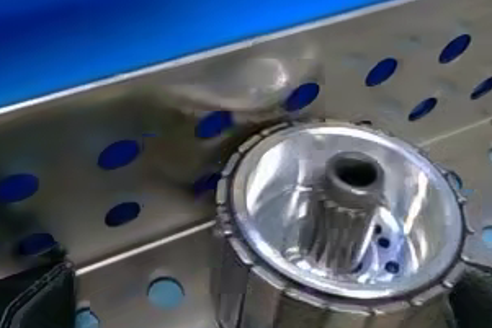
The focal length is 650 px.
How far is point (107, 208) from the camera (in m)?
0.10
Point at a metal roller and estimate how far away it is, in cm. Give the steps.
Pixel: (342, 227)
Opposite edges: (220, 250), (462, 255)
Apparent size = √((462 − 220)² + (255 − 250)²) = 242 px
Real size ≈ 3.3 cm
Distance = focal length × real size ÷ apparent size = 650 × 3.3 ÷ 242 = 8.9 cm
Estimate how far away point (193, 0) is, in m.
0.09
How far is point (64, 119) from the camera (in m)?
0.08
